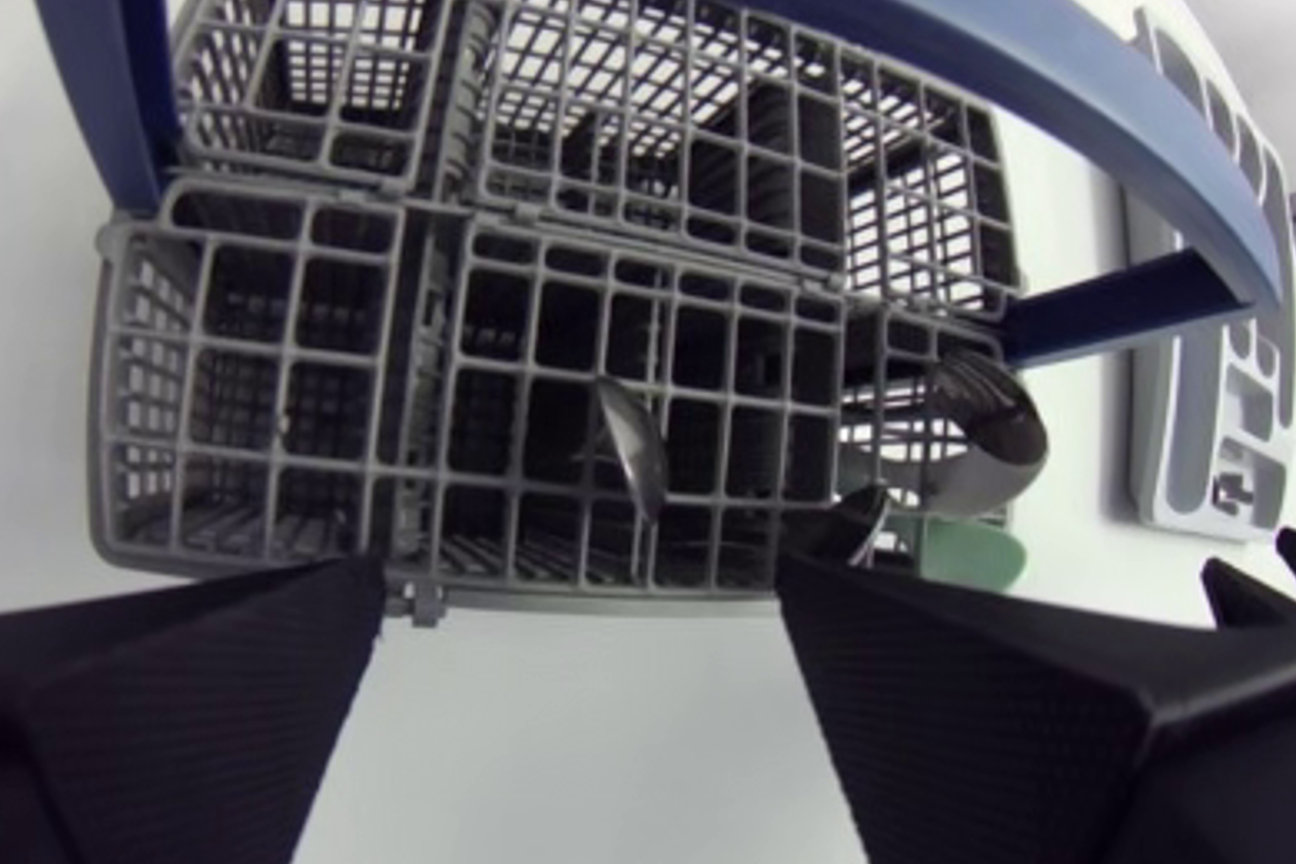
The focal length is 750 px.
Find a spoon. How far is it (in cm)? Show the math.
Location: (629, 440)
Opposite edges: (614, 381), (660, 509)
Size in pixels = √((660 − 614)² + (509 − 381)²) = 136 px
Actual size ≈ 2.6 cm
Depth = focal length × actual size ÷ size in pixels = 750 × 2.6 ÷ 136 = 14.3 cm
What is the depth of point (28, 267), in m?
0.21
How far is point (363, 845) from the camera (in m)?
0.23
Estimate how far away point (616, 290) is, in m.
0.15
